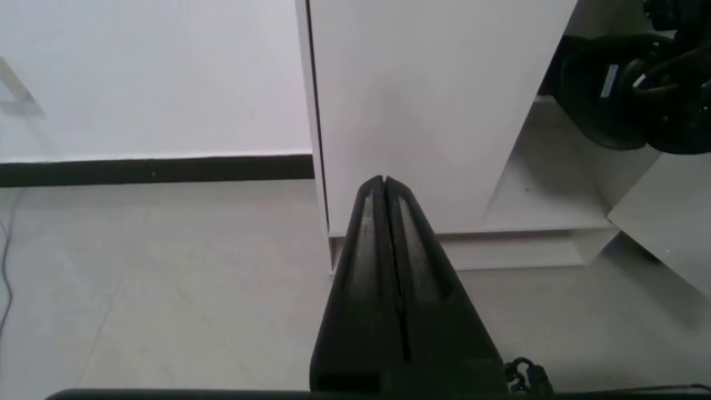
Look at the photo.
Input: I need to know: is the surface at [683, 197] over 10 inches from the camera? Format: JSON
Output: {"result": true}
Input: depth from camera for the surface at [647, 340]
Answer in inches. Roughly is fine. Format: JSON
Output: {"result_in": 20}
Input: Please compute the straight-line distance between the surface at [647, 340] and the surface at [683, 197]. Answer in inches. Roughly is fine. Format: JSON
Output: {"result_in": 9}
Input: Could you work out the distance between the surface at [141, 345] and the surface at [490, 176], in inches? Roughly is fine. Format: JSON
Output: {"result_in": 20}
Input: Find the depth of the surface at [128, 101]. Answer in inches. Roughly is fine. Format: JSON
Output: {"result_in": 22}
